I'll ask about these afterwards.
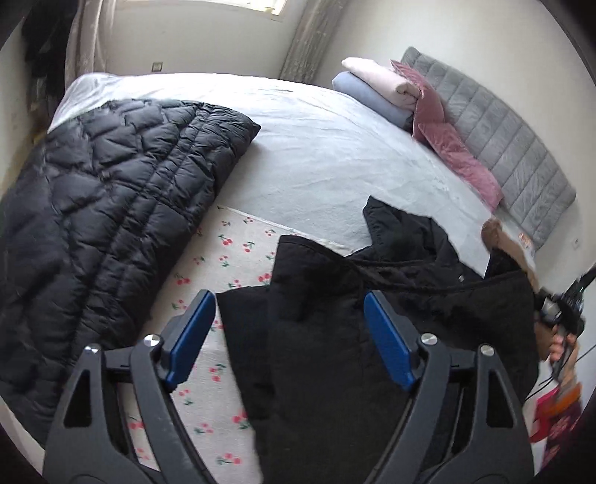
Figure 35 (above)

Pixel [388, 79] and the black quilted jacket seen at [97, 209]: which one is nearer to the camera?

the black quilted jacket seen at [97, 209]

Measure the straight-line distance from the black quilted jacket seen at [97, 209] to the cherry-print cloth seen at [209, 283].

13.3 centimeters

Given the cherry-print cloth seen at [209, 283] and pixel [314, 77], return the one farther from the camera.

pixel [314, 77]

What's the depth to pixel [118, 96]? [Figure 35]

39.6 centimeters

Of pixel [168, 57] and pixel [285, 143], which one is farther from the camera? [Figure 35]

pixel [168, 57]

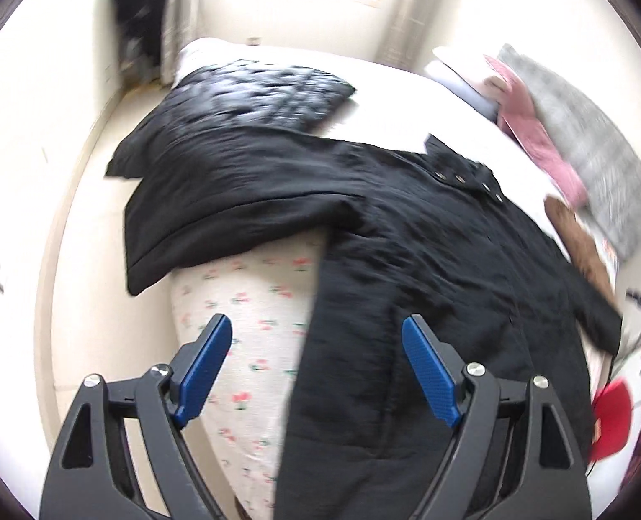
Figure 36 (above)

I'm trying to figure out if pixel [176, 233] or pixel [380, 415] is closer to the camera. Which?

pixel [380, 415]

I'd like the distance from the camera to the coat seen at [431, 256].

31.5 centimeters

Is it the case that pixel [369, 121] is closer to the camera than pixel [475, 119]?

yes

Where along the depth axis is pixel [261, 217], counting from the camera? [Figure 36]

25.0 centimeters

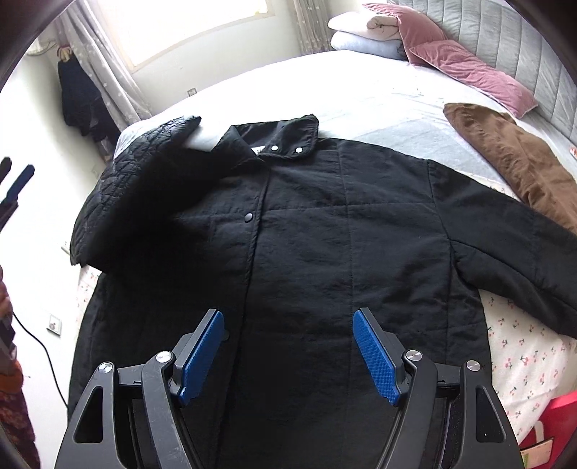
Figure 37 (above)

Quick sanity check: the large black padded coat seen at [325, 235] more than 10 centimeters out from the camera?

yes

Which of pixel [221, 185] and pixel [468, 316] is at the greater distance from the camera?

pixel [221, 185]

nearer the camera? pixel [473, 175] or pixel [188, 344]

pixel [188, 344]

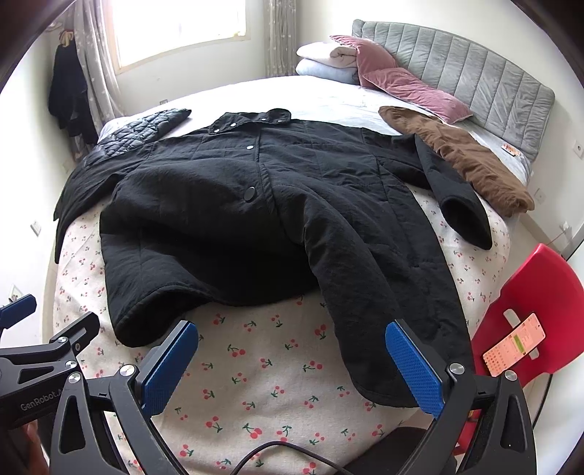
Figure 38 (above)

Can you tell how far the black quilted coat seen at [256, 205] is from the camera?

20.1 centimeters

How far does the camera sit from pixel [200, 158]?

42.4 centimeters

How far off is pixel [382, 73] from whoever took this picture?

103.9 centimeters

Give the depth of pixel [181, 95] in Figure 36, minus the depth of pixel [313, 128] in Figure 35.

-24.1 centimeters

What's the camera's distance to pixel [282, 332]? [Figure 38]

22.4 centimeters

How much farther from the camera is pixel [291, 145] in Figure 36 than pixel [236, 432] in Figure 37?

16.8 centimeters

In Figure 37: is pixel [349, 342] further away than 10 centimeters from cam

yes

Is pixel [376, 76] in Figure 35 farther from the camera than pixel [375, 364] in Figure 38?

yes

